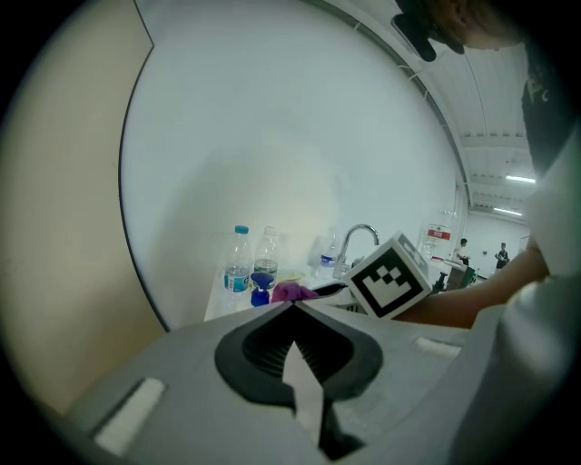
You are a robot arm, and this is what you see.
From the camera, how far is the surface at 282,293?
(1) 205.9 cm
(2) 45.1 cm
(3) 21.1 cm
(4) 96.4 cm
(3)
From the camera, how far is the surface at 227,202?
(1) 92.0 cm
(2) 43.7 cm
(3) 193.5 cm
(2)
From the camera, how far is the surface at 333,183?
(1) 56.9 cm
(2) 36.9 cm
(1)
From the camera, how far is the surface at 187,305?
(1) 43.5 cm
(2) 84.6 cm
(1)
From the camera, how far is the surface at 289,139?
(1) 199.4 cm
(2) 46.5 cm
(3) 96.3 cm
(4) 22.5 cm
(2)
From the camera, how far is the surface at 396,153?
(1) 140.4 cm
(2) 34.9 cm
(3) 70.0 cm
(3)
